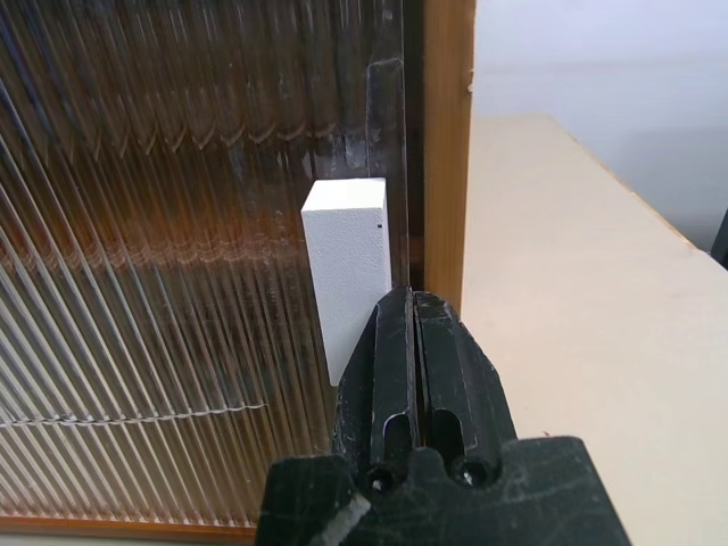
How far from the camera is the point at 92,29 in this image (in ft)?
0.32

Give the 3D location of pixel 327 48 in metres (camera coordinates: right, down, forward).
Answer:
(-0.007, -0.048, 0.096)

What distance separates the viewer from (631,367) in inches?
10.14

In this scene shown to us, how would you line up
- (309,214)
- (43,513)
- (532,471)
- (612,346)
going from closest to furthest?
(532,471) → (309,214) → (43,513) → (612,346)

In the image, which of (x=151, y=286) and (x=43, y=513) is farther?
(x=43, y=513)

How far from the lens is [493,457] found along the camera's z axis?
0.06 m

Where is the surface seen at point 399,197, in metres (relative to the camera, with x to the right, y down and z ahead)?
(0.010, -0.019, 0.112)

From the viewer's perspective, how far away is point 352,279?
3.90 inches

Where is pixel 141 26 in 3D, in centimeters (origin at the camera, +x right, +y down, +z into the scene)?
(-4.7, -5.3, 9.5)

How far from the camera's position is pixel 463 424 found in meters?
0.07

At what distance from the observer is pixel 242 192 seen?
116 millimetres

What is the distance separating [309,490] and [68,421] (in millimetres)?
153

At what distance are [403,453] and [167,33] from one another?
3.84 inches

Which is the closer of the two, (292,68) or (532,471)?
(532,471)

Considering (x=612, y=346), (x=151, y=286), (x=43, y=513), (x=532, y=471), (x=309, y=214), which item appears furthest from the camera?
(x=612, y=346)

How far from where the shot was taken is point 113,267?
0.13m

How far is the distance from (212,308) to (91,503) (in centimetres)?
13.0

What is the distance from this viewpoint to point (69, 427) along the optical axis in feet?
0.56

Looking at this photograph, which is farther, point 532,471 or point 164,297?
point 164,297

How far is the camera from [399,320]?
9.1cm

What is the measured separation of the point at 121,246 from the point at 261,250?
4.2cm

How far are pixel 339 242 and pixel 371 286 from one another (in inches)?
0.50

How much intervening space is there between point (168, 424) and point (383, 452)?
0.13 m
